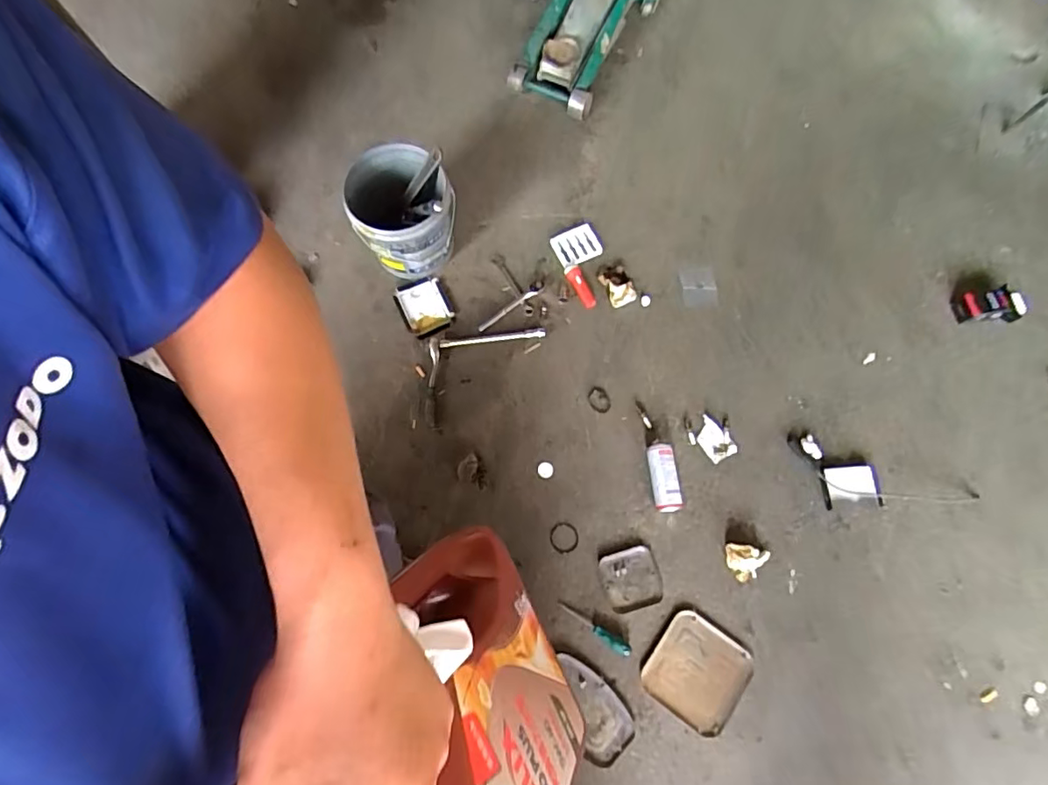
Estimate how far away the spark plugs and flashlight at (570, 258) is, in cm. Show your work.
Edge pixels: (560, 231), (595, 305)
Real span ≈ 23.1 cm
Span in the image = √((595 - 560)² + (305 - 231)²) = 82 px
Focal length ≈ 570 px
Depth = focal length × real span / span in the image = 570 × 23.1 / 82 = 160.6 cm
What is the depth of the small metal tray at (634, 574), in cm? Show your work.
Edge pixels: (621, 550), (639, 609)
Real span ≈ 14.9 cm
Span in the image = √((639 - 621)² + (609 - 550)²) = 62 px
Depth = focal length × real span / span in the image = 570 × 14.9 / 62 = 137.0 cm
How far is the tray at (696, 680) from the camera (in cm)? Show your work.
Edge pixels: (654, 644), (736, 706)
Real span ≈ 23.7 cm
Span in the image = √((736 - 654)² + (706 - 644)²) = 103 px
Depth = focal length × real span / span in the image = 570 × 23.7 / 103 = 131.2 cm
